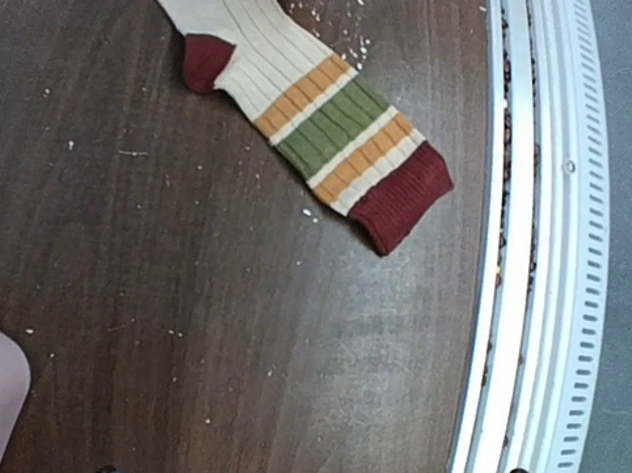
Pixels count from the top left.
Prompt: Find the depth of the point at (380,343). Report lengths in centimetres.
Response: 27.4 cm

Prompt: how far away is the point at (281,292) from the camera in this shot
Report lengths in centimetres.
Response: 26.7 cm

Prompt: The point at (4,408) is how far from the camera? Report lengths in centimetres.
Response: 18.3 cm

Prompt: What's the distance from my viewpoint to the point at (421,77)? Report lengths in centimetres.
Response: 31.0 cm

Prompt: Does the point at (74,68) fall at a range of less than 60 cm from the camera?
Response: yep

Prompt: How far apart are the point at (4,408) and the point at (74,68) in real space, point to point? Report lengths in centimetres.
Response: 22.3 cm

